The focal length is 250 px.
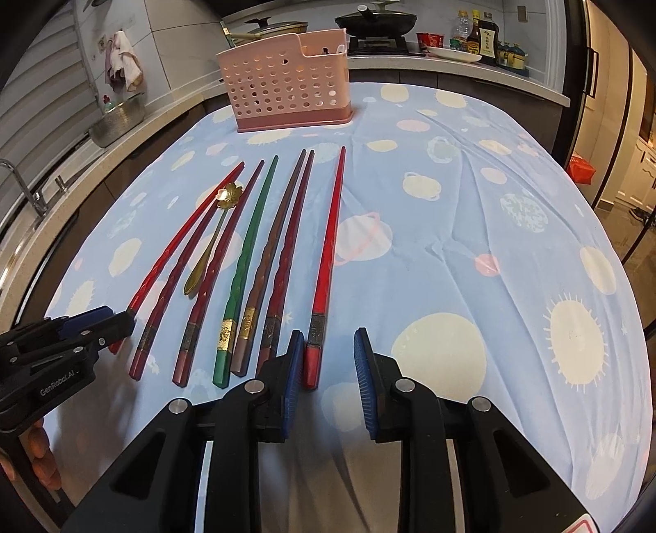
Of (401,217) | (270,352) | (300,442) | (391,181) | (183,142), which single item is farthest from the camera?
(183,142)

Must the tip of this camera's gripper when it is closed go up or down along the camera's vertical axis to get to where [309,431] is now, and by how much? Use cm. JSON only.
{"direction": "down", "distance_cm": 3.5}

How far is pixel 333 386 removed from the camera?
114 millimetres

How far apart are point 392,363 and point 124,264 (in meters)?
0.251

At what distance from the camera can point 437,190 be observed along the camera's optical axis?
0.629 ft

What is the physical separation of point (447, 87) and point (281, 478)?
91.0 centimetres

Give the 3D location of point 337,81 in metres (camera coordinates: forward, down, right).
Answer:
(0.262, -0.254, 0.010)

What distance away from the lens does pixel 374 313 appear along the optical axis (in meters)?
0.135

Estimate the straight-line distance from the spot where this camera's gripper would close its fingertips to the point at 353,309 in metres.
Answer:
0.023

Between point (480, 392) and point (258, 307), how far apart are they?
0.130 meters

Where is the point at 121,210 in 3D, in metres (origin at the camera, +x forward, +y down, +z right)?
(0.267, -0.094, -0.301)

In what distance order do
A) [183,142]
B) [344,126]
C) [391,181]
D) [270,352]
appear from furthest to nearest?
[183,142]
[344,126]
[391,181]
[270,352]

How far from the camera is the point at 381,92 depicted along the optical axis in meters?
0.366

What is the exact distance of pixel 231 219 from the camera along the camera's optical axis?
200 mm

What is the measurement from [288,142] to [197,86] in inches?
37.32

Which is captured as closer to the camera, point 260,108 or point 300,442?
point 300,442

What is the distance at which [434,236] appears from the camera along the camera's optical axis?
0.530ft

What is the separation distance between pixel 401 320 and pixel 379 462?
2.91 inches

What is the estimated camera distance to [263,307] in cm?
14.5

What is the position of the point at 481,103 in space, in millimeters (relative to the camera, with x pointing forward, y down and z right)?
(342, -334, 296)

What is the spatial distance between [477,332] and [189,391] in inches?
6.42

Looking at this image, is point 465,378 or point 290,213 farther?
point 290,213

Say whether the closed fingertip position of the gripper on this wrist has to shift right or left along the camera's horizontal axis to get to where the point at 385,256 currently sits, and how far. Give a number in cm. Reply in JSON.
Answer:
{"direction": "right", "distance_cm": 3.4}

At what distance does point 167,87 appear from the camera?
2.007 feet

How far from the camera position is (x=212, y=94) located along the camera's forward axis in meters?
0.654

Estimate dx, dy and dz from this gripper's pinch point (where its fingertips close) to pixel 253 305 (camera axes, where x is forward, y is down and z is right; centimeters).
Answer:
(1.5, -1.9, -4.5)

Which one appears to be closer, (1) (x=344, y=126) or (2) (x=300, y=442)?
(2) (x=300, y=442)
